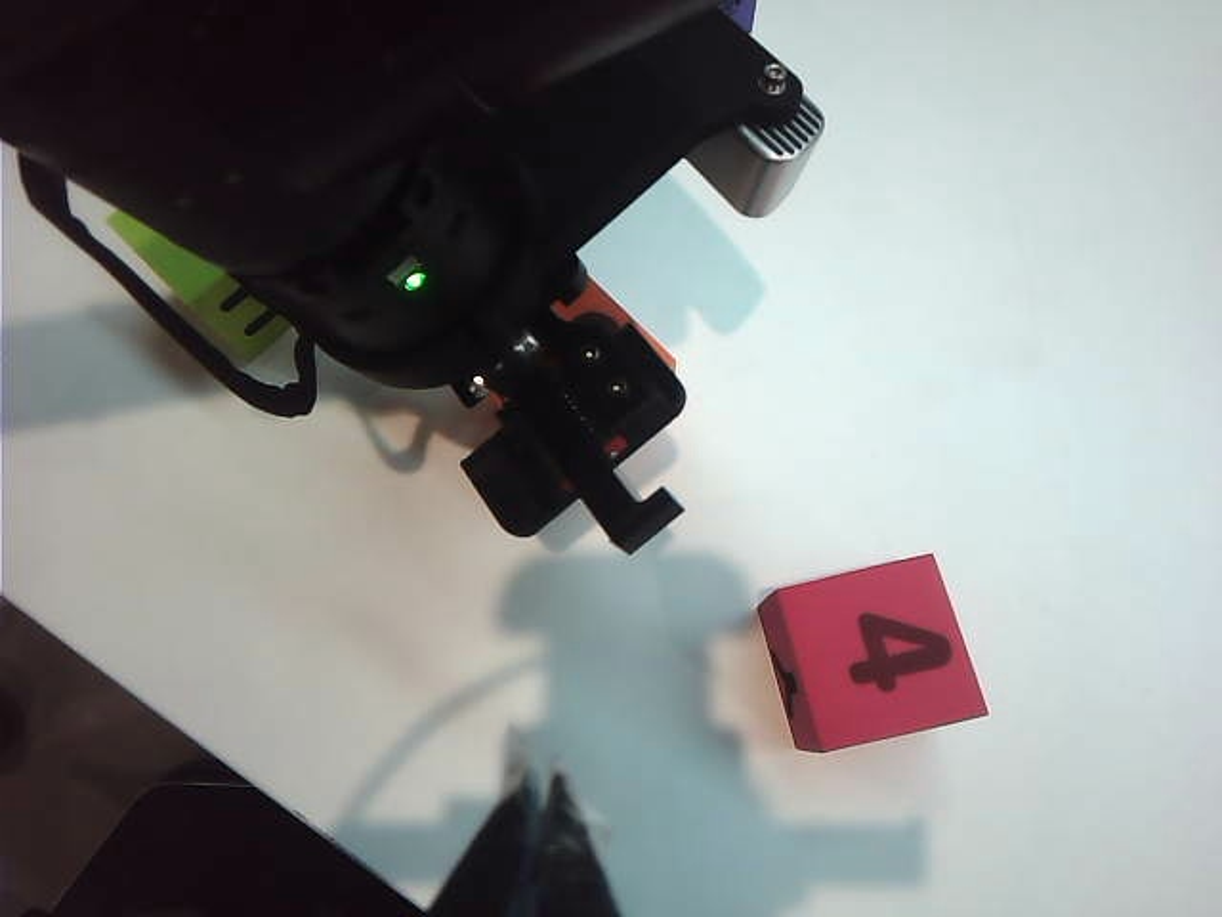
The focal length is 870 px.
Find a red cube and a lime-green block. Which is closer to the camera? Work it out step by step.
Red cube: at (871, 663), depth ≈ 26.2 cm
Lime-green block: at (235, 325), depth ≈ 32.9 cm
Comparison: 26.2 < 32.9
Closer: red cube
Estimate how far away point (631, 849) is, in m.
0.294
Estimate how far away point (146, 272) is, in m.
0.363
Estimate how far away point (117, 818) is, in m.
1.034
